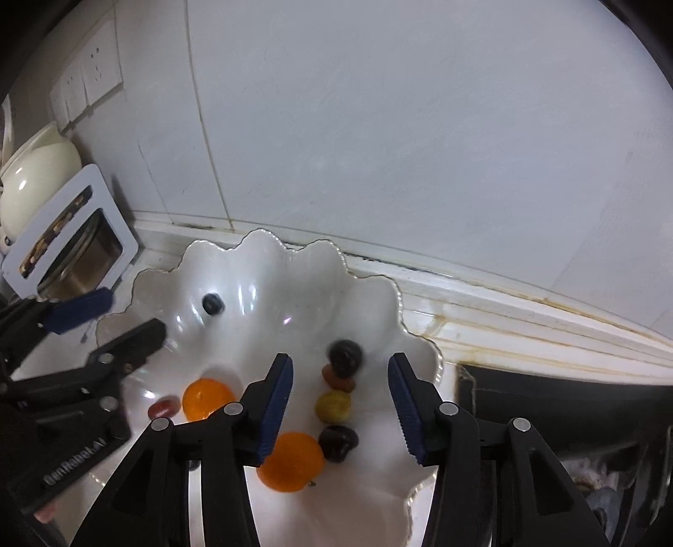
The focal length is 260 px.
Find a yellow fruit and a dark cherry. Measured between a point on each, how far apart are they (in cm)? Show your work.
Yellow fruit: pixel (332, 406), depth: about 17.4 cm
Dark cherry: pixel (345, 352), depth: about 19.4 cm
Offset across the image: about 3.7 cm
Depth offset = 19.4 - 17.4 = 2.0 cm
Distance = sqrt(offset across the image^2 + depth offset^2) = sqrt(3.7^2 + 2.0^2) = 4.2 cm
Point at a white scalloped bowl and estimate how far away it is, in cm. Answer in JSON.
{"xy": [269, 256], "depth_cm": 22.3}
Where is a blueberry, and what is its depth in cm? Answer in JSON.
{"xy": [211, 303], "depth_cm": 22.1}
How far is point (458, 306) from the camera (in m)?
0.235
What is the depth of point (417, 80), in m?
0.111
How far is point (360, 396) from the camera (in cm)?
19.0
